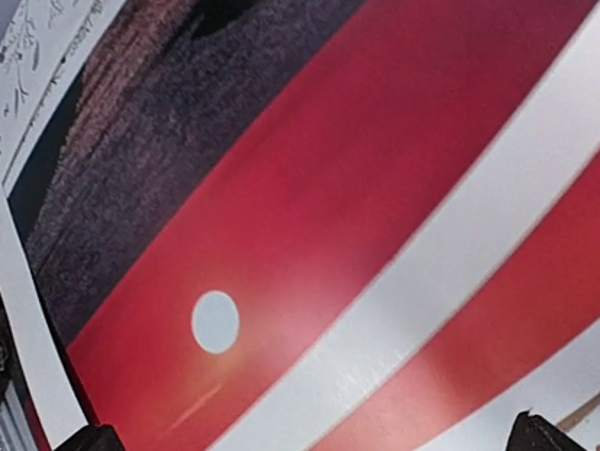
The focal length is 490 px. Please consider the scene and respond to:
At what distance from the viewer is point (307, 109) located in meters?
0.175

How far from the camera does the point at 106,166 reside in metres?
0.244

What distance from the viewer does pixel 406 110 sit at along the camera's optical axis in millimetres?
154

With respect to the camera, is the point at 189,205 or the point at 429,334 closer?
the point at 429,334

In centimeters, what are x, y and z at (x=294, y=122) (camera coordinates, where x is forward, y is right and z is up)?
(17.8, -0.2, 3.7)

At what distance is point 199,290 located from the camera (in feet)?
0.649

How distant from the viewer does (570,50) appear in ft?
0.408

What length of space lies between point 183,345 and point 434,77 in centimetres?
14.4

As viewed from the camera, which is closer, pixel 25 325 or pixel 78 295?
pixel 78 295

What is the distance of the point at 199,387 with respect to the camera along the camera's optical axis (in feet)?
0.638

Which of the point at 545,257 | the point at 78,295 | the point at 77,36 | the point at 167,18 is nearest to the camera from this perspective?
the point at 545,257

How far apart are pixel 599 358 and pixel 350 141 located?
4.11 inches

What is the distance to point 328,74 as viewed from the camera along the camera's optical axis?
171 millimetres

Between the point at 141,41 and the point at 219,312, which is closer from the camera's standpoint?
the point at 219,312

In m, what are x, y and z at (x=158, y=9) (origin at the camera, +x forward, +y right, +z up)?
(0.233, -0.074, 0.112)

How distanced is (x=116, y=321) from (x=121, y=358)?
0.061ft

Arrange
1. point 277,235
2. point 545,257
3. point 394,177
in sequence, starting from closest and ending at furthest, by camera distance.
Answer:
point 545,257, point 394,177, point 277,235

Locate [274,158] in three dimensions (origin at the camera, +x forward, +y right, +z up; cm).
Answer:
(18.1, -0.9, 2.5)

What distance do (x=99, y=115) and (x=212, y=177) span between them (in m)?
0.102

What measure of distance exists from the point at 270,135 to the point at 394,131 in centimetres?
5.0

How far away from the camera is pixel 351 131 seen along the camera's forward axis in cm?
16.4

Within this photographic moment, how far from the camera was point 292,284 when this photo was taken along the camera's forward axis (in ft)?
0.568

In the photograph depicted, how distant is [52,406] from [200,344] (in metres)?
0.142
